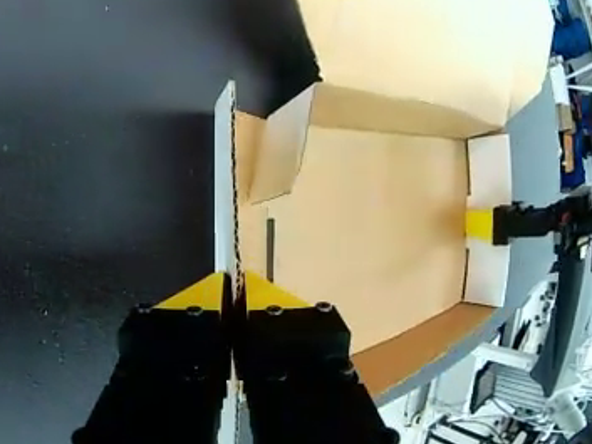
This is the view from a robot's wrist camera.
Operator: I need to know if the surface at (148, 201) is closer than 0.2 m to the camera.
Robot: yes
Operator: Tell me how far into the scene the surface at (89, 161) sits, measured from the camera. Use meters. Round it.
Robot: 0.12 m
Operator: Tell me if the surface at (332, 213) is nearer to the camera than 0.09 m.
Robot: no
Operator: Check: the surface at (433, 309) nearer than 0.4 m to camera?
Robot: yes
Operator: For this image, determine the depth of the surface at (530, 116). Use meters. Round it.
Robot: 0.38 m
